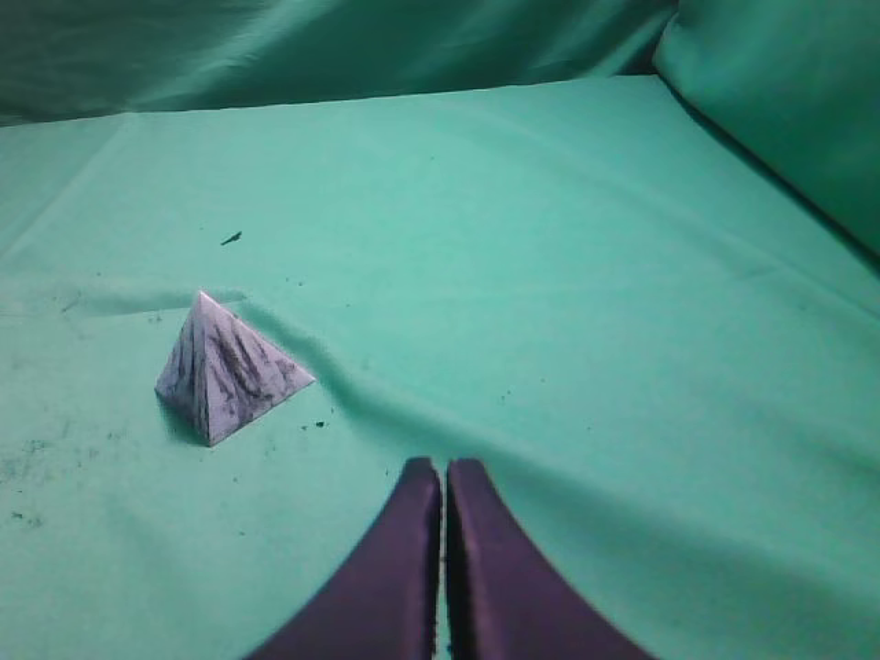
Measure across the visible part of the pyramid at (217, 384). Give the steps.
Physical span ≈ 5.3 cm
Edge pixels: (186, 424), (257, 335)
Span in the image = √((257 - 186)² + (424 - 335)²) = 114 px
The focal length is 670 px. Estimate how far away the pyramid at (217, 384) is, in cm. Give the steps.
Depth = focal length × physical span / span in the image = 670 × 5.3 / 114 = 31.1 cm
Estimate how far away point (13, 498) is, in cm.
29.9
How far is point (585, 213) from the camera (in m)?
0.450
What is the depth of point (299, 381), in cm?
34.3
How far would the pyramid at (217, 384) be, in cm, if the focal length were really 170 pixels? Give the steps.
Depth = focal length × physical span / span in the image = 170 × 5.3 / 114 = 7.9 cm
